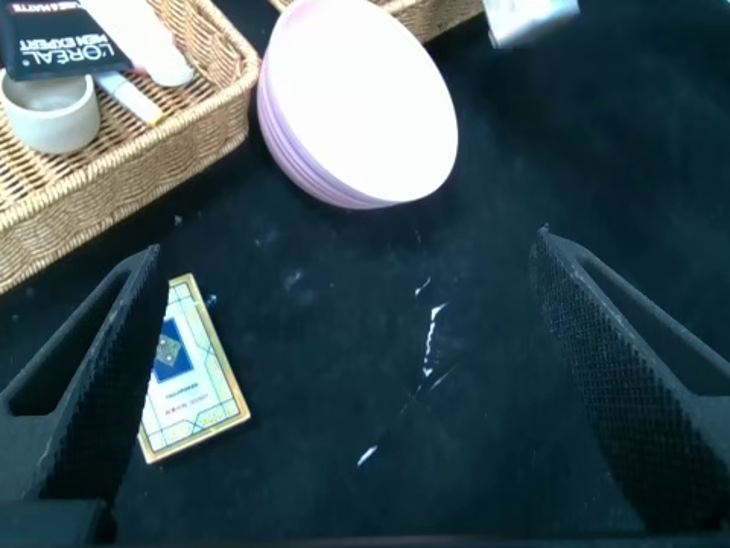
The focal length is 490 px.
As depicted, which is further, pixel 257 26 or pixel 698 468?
pixel 257 26

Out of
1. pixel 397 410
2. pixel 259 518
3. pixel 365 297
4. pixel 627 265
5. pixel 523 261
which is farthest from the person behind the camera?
pixel 627 265

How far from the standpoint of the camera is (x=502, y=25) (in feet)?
1.172

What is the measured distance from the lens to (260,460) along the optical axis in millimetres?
288

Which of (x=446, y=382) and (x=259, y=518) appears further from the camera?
(x=446, y=382)

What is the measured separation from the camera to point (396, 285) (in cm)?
36.3

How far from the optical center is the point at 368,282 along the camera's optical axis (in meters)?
0.356

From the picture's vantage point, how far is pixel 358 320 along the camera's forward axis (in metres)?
0.343

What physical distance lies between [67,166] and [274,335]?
0.181 meters

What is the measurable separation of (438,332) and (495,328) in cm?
4.6

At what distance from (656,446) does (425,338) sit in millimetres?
269

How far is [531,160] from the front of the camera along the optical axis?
45.1 cm

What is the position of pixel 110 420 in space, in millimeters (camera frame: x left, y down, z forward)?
(41, 24, 75)

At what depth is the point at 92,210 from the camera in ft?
0.932

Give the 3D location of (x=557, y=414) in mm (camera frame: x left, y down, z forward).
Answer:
(-134, 99, 362)

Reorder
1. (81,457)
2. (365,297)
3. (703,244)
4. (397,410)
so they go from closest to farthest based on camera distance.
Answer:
(81,457) → (397,410) → (365,297) → (703,244)

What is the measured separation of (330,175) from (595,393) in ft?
0.702

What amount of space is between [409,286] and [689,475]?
288 mm

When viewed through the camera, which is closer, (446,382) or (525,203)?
(446,382)

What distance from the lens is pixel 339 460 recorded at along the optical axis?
30.3cm

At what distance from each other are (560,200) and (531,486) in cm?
23.8

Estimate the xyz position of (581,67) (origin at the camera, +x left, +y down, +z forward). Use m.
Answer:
(-0.217, -0.209, 0.521)

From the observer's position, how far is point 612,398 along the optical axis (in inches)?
3.77
